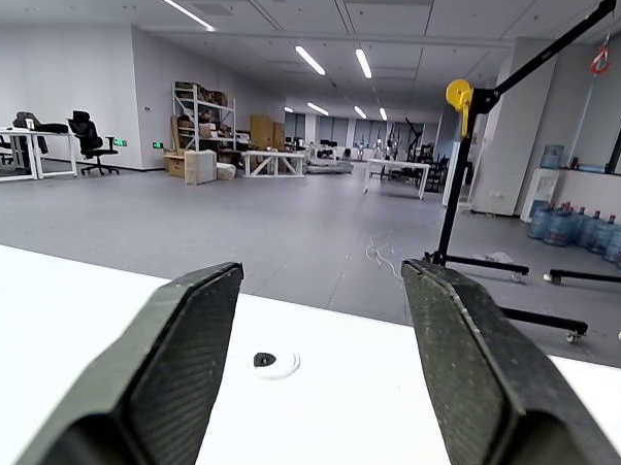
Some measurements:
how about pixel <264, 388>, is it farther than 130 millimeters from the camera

yes

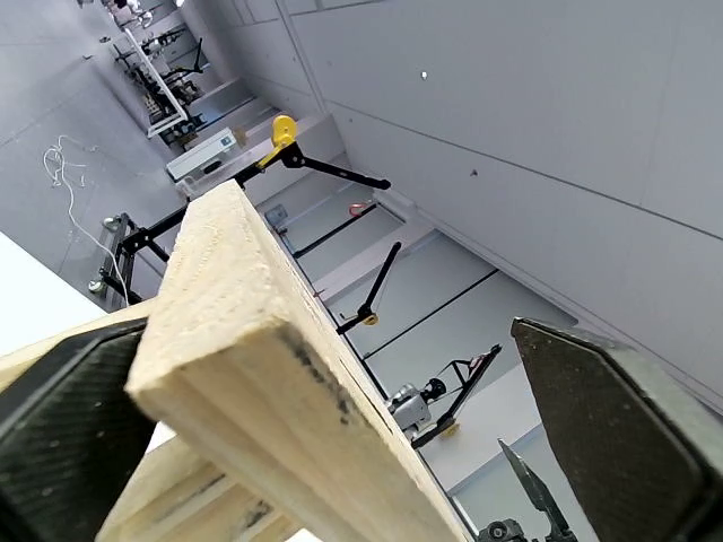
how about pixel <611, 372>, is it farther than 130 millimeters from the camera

no

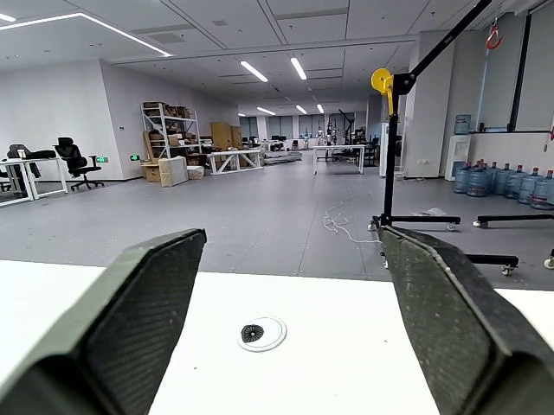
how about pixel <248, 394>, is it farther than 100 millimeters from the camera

yes

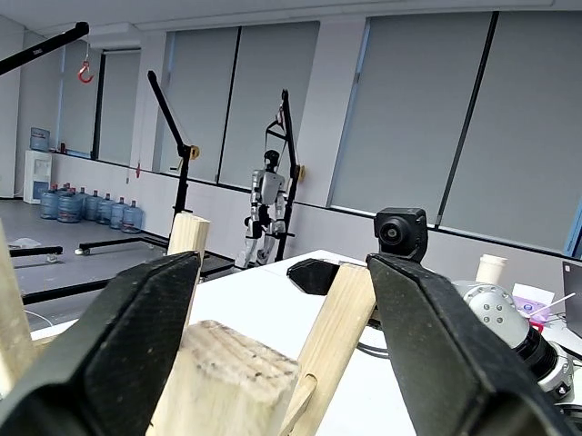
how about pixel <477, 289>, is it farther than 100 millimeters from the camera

yes

